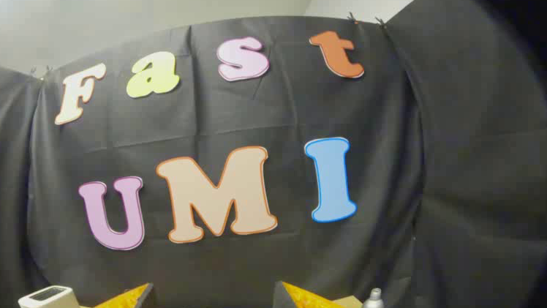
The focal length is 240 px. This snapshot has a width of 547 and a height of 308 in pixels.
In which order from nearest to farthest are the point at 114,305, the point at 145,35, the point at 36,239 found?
the point at 114,305
the point at 36,239
the point at 145,35

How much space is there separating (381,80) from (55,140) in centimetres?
139.0

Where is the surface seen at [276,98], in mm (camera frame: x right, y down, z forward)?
(18, -219, 806)

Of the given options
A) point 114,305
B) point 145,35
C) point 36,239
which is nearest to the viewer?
point 114,305

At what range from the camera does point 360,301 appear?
2.292 feet

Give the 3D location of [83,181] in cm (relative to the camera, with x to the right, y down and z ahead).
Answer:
(-69.8, 9.0, 68.4)

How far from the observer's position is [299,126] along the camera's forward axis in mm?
786

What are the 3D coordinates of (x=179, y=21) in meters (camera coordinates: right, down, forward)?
(-0.378, -0.743, 0.905)

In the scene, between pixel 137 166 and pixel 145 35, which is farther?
pixel 145 35

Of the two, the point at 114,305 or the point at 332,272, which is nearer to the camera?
the point at 114,305

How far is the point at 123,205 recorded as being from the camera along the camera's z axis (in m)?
0.677

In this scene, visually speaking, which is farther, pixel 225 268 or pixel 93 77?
pixel 93 77

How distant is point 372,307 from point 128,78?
118.7 cm

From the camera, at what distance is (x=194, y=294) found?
2.096 feet

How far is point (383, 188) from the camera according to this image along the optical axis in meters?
0.765

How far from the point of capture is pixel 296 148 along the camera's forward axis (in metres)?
0.768

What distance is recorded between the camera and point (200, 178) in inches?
27.95

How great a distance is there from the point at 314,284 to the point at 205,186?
1.748 ft

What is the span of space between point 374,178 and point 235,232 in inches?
19.98

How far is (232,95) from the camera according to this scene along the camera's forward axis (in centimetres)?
79.6

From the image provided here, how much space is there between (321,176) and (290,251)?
0.290 m

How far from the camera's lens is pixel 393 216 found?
767 mm

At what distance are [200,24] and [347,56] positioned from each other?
2.065 feet
